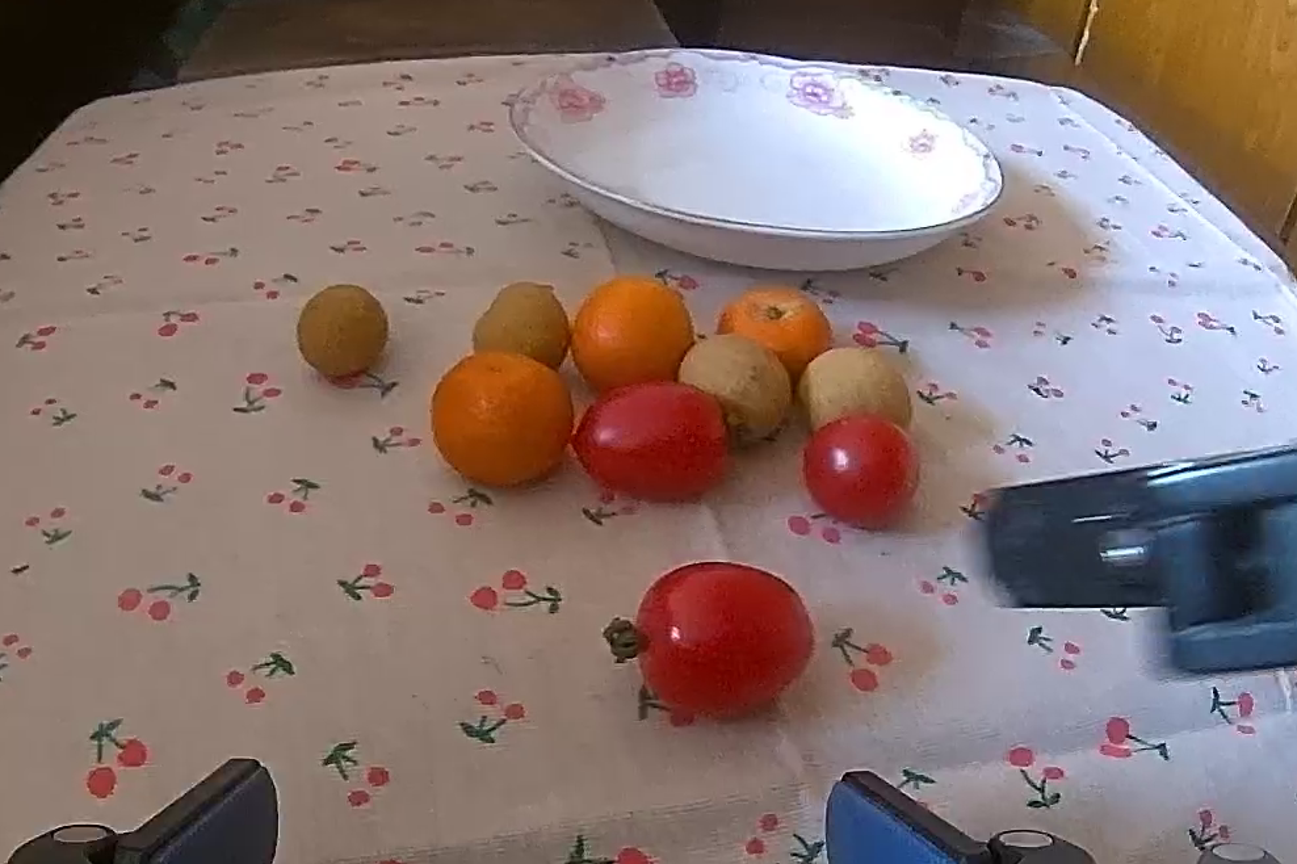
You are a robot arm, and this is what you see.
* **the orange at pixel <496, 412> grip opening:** 3.4 cm
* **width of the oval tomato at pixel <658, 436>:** 3.8 cm
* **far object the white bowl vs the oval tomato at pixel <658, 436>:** The white bowl
